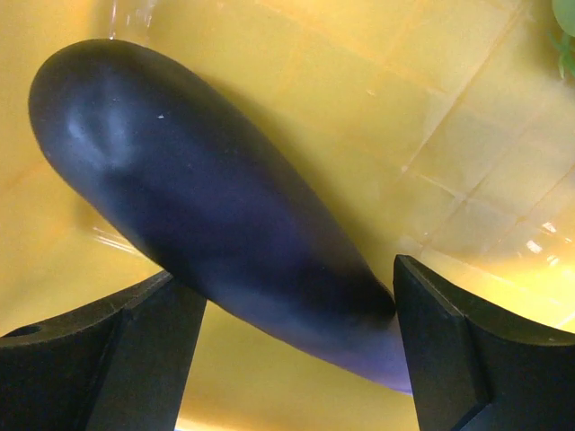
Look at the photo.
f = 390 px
Question: In this picture, how far from the camera is pixel (x=280, y=73)? Answer in a sentence.
Answer: The camera sees pixel (x=280, y=73) at a depth of 4.8 in.

Question: Say which is nearer to the lens: pixel (x=518, y=51) or pixel (x=34, y=223). Answer in a sentence.
Answer: When pixel (x=518, y=51) and pixel (x=34, y=223) are compared by distance to the camera, the closer is pixel (x=518, y=51).

Question: Work out how far pixel (x=158, y=321) is from the camera's viewpoint. Answer in a sentence.
Answer: Pixel (x=158, y=321) appears at a camera distance of 4.1 in.

